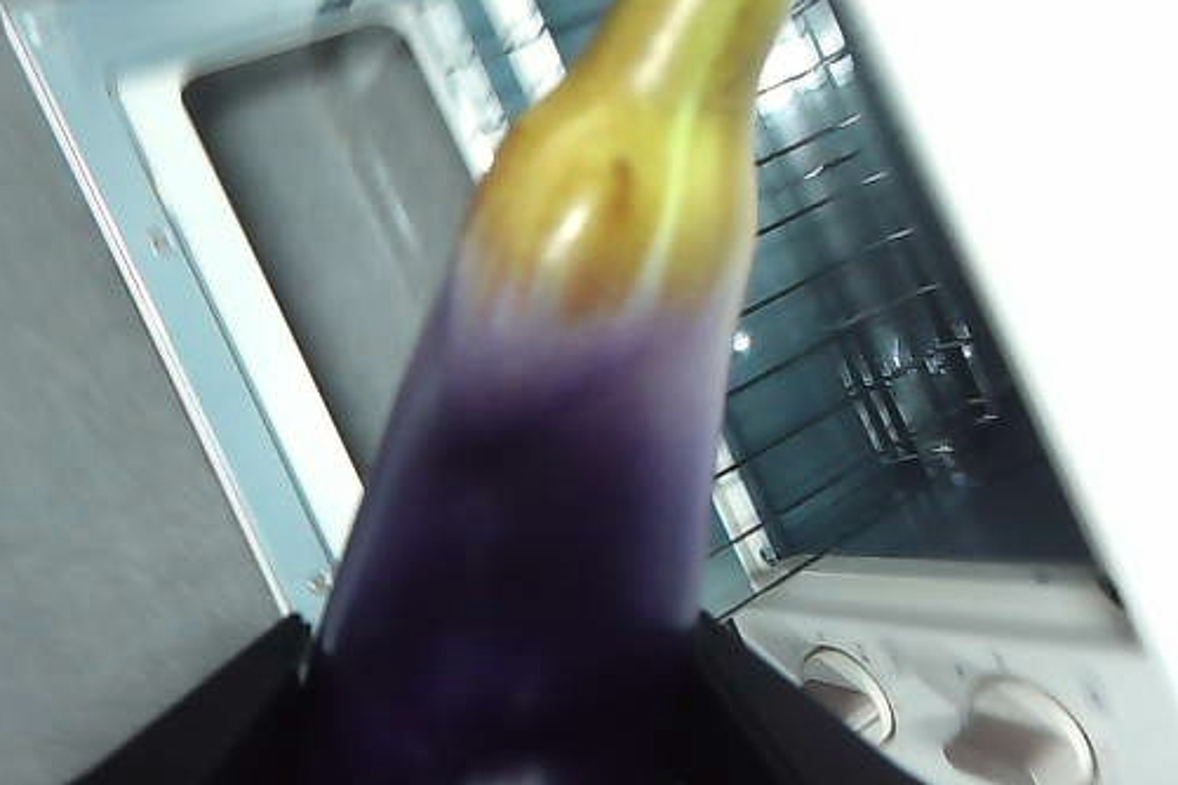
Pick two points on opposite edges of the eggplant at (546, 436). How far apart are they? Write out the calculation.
Actual size ~ 3.0 cm
Opposite edges: (391, 417), (711, 458)
Size in pixels = sqrt((711 - 391)**2 + (458 - 417)**2) = 323 px
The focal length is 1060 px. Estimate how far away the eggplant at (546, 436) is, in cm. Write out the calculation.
Depth = focal length * actual size / size in pixels = 1060 * 3.0 / 323 = 9.8 cm
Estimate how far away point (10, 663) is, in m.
0.336
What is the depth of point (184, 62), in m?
0.383
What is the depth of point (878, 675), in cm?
34.9
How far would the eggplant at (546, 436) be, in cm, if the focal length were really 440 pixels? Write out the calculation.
Depth = focal length * actual size / size in pixels = 440 * 3.0 / 323 = 4.1 cm
